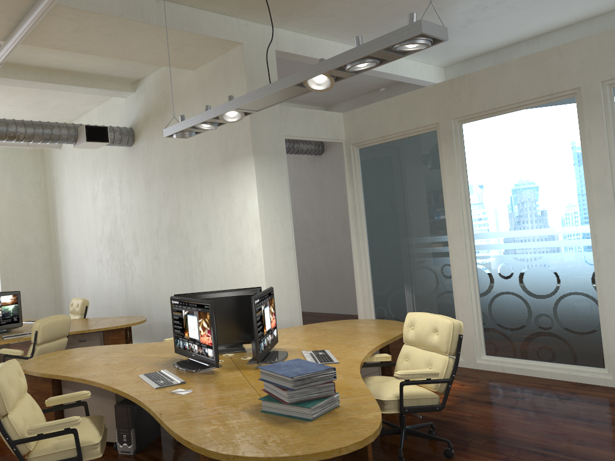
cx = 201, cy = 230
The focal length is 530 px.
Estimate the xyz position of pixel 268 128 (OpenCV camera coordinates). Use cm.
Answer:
(85, -128, 665)

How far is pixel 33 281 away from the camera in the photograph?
11713 mm

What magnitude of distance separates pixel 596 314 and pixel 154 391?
4.57 meters

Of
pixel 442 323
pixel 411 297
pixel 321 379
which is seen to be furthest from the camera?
pixel 411 297

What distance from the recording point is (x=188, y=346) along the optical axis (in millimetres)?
4442

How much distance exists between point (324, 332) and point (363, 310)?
2329 millimetres

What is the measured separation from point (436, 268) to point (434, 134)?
5.45 feet

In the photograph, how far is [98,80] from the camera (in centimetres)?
830

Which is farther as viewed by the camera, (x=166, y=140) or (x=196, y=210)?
(x=166, y=140)

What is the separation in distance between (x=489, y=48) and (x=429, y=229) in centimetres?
380

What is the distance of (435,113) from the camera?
6445 mm

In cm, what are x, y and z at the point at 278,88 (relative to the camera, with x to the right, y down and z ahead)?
(61, -113, 423)

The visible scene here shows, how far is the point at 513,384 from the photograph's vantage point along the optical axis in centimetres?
552

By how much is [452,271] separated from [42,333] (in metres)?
4.93

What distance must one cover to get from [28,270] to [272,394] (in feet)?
31.3

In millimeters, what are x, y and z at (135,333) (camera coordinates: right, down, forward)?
(-1119, 1755, 9076)

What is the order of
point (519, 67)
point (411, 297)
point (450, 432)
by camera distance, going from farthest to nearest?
point (411, 297)
point (519, 67)
point (450, 432)

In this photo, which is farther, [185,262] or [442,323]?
[185,262]

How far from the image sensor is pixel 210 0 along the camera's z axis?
5.95 m

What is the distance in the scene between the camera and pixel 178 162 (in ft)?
25.5

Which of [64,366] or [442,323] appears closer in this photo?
[442,323]

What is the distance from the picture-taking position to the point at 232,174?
6.81 metres

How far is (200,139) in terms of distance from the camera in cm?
731
